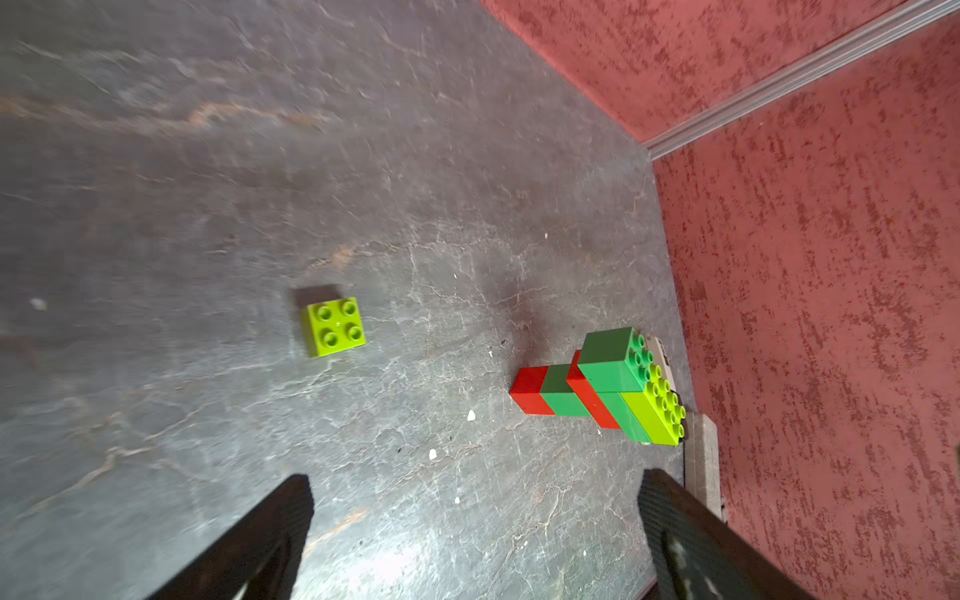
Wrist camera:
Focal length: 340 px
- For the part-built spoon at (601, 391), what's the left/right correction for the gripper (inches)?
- 3.9 inches right
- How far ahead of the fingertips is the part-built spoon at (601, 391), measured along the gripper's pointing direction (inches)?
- 5.7 inches
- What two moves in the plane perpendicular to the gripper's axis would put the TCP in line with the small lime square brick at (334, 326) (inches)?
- 3.6 inches left; 1.1 inches down
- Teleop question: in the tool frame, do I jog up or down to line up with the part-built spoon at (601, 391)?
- down
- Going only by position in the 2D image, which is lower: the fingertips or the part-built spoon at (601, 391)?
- the fingertips
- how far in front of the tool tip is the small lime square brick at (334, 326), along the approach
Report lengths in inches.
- 4.9 inches
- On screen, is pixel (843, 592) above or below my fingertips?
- below
